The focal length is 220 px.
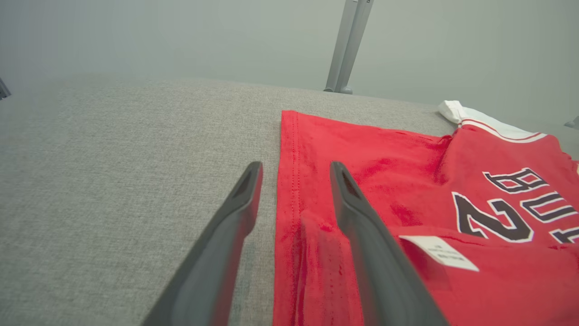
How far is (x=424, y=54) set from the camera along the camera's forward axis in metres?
0.632

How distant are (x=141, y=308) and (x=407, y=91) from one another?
801 mm

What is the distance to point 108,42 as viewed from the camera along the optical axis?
1.813 feet

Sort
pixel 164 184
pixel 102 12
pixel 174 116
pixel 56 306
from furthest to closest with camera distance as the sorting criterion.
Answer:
pixel 102 12, pixel 174 116, pixel 164 184, pixel 56 306

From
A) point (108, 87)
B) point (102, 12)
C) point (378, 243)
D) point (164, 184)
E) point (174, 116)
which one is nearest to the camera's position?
point (378, 243)

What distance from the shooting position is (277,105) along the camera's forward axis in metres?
0.288

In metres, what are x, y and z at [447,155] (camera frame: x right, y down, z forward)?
(0.154, 0.002, 0.214)

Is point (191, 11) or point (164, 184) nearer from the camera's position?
point (164, 184)

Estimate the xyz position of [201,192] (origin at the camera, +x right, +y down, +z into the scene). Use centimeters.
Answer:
(-6.9, 3.0, 16.8)

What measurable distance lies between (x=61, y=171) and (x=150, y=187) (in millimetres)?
78

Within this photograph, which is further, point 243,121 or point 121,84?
point 121,84

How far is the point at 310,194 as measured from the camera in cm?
16.9

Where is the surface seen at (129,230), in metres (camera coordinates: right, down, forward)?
(-0.106, 0.051, 0.140)

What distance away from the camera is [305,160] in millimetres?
193

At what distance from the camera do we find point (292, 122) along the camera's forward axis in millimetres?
226

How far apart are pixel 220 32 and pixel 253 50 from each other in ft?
0.304

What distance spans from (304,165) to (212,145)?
91 mm

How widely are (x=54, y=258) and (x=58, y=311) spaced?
0.033 metres

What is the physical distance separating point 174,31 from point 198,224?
58.5 centimetres

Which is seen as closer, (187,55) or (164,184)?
(164,184)

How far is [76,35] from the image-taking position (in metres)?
0.533

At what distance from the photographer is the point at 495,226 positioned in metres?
0.174

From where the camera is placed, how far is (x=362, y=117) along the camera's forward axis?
0.289m
